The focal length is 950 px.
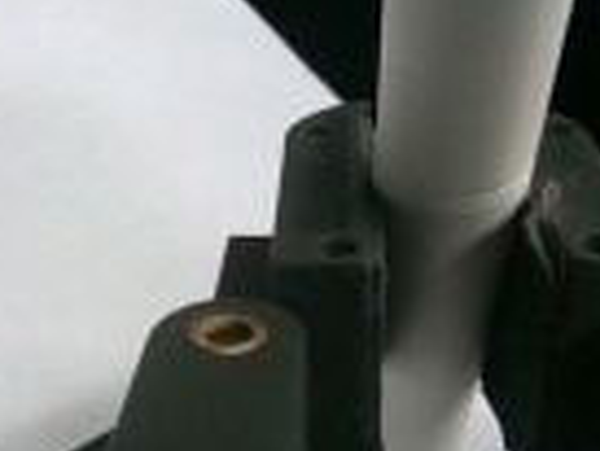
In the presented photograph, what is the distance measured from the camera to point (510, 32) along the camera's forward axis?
0.072 m

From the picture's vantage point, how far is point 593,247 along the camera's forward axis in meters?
0.079

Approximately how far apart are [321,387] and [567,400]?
0.067 ft

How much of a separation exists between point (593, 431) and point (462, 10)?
0.123ft

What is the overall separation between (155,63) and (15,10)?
75 millimetres

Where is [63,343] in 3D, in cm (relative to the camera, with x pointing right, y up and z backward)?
(-7.0, -3.5, -28.9)

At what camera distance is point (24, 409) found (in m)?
0.262

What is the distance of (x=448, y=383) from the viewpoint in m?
0.100

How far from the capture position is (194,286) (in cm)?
35.3

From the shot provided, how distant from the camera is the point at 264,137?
19.05 inches

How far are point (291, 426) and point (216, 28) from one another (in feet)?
1.655

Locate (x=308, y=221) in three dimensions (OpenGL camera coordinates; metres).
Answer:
(0.001, 0.000, -0.084)

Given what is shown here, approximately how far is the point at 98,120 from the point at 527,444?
33.2cm

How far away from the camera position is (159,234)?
1.189 feet

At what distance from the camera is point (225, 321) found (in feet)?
0.243

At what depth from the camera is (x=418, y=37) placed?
0.075 m

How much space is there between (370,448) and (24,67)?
0.337 metres

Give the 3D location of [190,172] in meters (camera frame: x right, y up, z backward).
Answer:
(-0.047, 0.023, -0.411)
